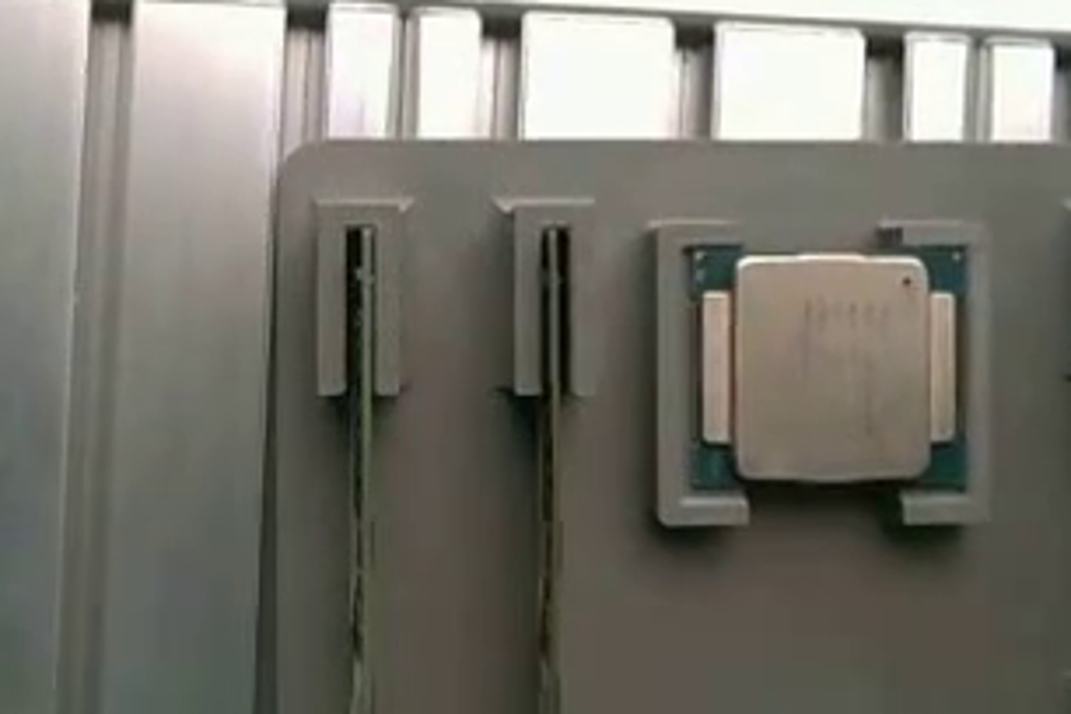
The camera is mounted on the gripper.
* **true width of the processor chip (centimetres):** 4
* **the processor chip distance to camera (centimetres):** 26
